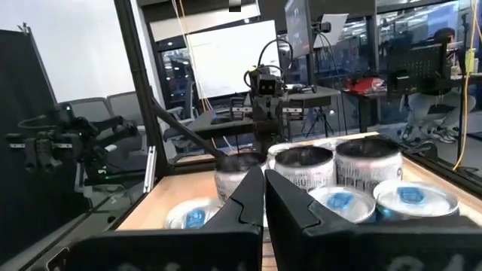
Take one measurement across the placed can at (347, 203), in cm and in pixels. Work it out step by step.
True size ~ 5.3 cm
Edge pixels: (311, 190), (374, 213)
Size in the image = sqrt((374 - 311)**2 + (213 - 190)**2) = 67 px
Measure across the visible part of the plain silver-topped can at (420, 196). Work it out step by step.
True size ~ 5.3 cm
Edge pixels: (376, 201), (452, 194)
Size in the image = sqrt((452 - 376)**2 + (201 - 194)**2) = 76 px
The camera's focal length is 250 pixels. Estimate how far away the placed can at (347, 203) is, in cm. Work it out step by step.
Depth = focal length * true size / size in the image = 250 * 5.3 / 67 = 19.8 cm
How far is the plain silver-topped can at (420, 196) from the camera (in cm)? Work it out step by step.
Depth = focal length * true size / size in the image = 250 * 5.3 / 76 = 17.4 cm
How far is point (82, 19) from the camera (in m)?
3.101
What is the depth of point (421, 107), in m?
3.194
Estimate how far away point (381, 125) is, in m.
3.477
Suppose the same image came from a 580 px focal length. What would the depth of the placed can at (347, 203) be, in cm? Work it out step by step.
Depth = focal length * true size / size in the image = 580 * 5.3 / 67 = 45.9 cm
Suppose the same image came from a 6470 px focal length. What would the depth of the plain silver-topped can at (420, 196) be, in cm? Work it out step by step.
Depth = focal length * true size / size in the image = 6470 * 5.3 / 76 = 451.2 cm
